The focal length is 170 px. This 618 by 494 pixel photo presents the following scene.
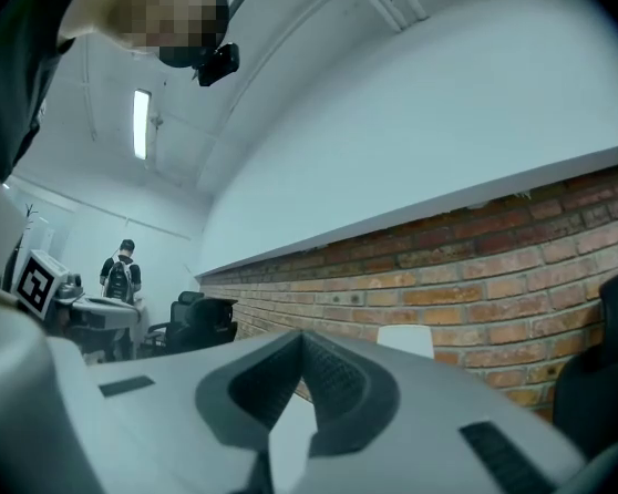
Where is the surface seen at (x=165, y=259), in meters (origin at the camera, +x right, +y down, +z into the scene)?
(-2.405, 0.211, 2.285)

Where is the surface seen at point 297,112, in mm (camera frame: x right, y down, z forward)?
(-86, -1106, 1164)

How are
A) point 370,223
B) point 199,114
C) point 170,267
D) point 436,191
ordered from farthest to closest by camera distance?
1. point 170,267
2. point 199,114
3. point 370,223
4. point 436,191

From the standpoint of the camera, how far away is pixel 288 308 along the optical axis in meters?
0.824

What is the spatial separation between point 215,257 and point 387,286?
166.2cm

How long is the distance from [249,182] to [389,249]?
1361 mm

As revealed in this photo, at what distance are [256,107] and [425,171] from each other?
193.4cm

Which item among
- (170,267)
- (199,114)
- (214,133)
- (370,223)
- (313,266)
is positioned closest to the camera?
(370,223)

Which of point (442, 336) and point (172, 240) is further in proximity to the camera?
point (172, 240)

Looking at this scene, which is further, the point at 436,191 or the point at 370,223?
the point at 370,223

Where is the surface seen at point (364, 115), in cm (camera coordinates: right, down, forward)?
(24.9, -57.2, 61.0)

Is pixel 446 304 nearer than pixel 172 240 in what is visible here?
Yes

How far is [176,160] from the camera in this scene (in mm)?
2099

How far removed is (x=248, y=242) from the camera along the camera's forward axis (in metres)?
1.074

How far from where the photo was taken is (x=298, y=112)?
1.155 m

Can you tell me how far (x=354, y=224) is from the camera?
1.743ft

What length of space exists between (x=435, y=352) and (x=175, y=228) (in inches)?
138.22

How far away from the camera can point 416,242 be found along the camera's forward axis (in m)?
0.494

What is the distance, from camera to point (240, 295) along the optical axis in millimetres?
1261

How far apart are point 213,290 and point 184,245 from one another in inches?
54.24

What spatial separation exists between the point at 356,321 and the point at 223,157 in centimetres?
265.1

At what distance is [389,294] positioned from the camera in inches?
20.25

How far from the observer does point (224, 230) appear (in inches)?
64.02
